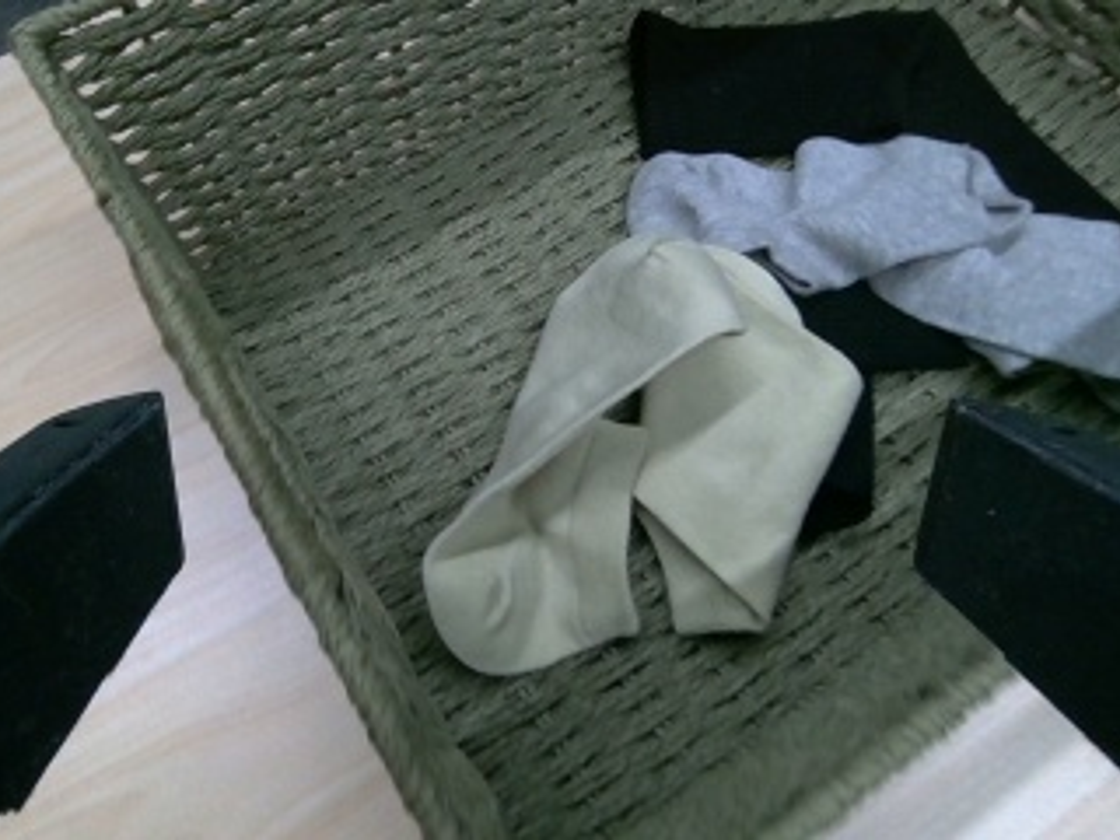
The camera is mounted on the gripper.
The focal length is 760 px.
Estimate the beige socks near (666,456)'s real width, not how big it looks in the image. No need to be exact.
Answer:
4 inches
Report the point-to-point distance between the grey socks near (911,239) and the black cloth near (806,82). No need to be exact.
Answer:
4 inches
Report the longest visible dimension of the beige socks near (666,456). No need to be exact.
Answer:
6 inches
